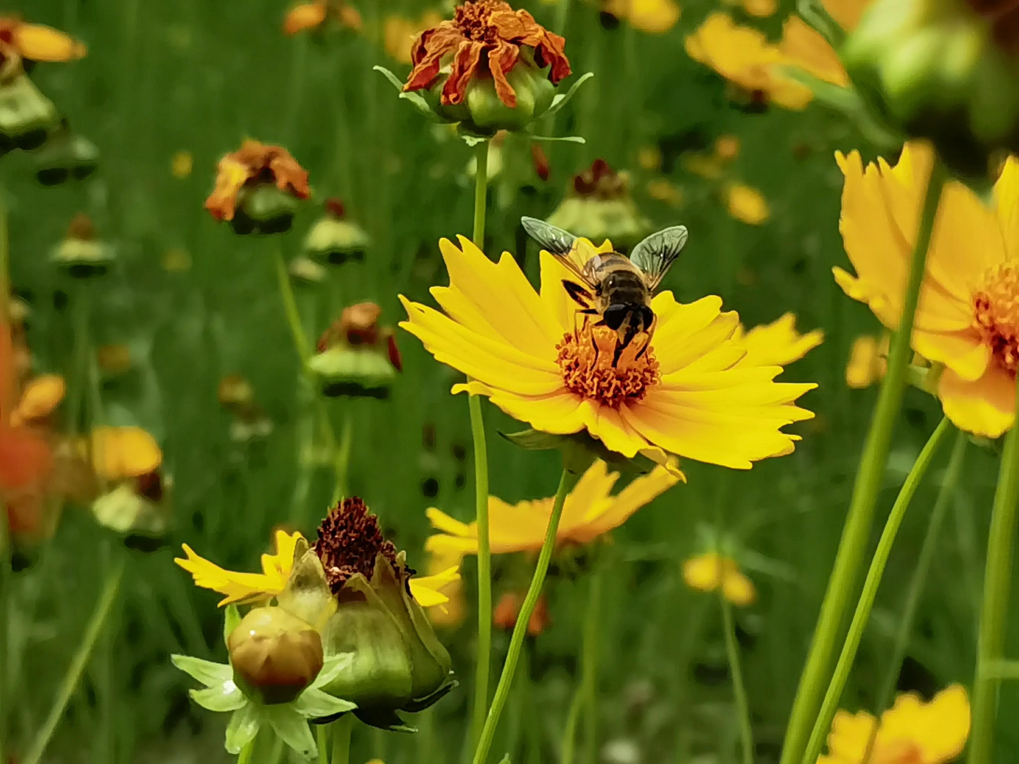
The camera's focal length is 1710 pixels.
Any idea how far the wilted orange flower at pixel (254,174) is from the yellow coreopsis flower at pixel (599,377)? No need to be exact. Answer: 94 mm.
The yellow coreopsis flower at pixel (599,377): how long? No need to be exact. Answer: 46 mm.
